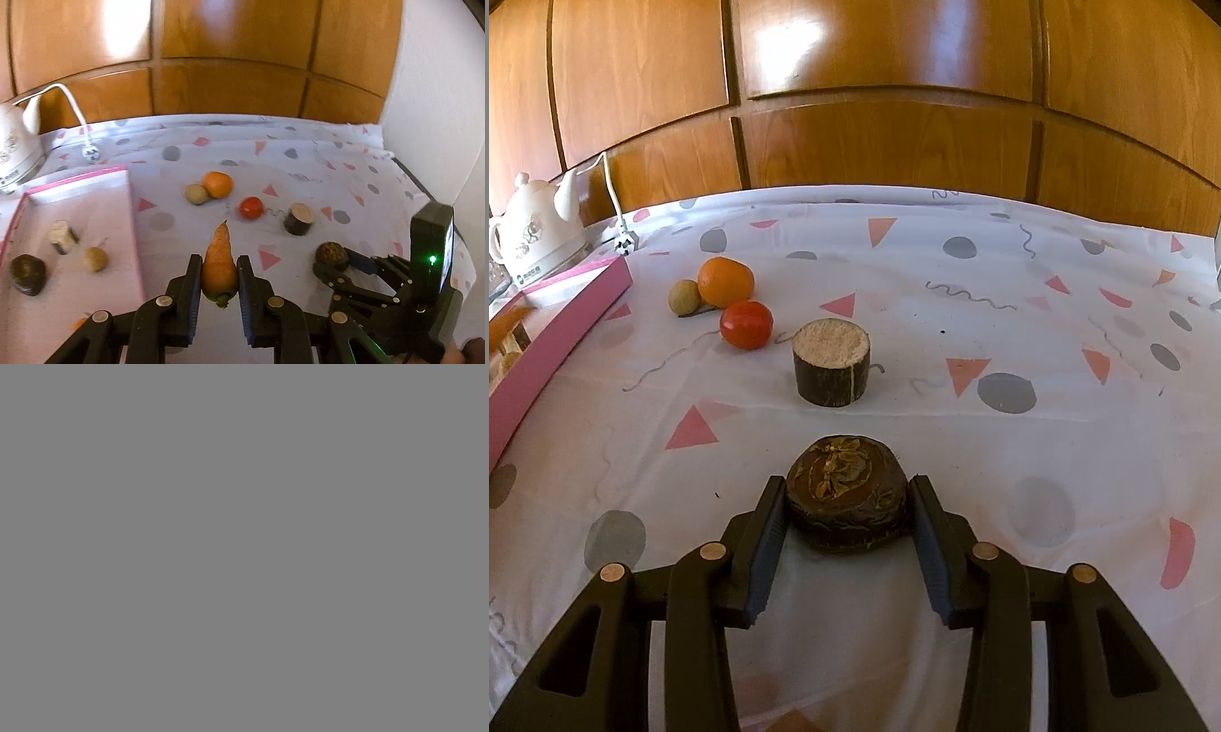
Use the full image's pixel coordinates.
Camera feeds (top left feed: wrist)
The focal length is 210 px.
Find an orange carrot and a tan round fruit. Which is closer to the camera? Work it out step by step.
Orange carrot: pixel (218, 265), depth ≈ 10.8 cm
Tan round fruit: pixel (95, 259), depth ≈ 17.3 cm
Comparison: 10.8 < 17.3
Closer: orange carrot
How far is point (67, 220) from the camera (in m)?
0.225
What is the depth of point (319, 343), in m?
0.061
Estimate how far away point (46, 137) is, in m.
0.360
